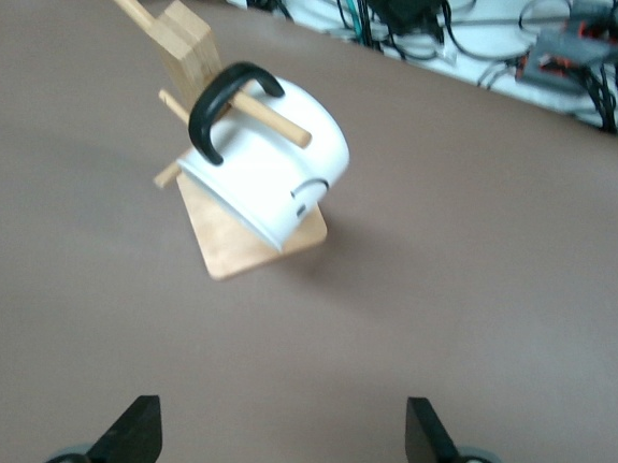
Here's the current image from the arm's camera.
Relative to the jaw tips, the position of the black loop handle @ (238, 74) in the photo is higher.
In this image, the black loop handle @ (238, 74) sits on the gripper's left.
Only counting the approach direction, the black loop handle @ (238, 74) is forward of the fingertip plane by 7.8 cm.
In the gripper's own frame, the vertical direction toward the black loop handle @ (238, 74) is up.
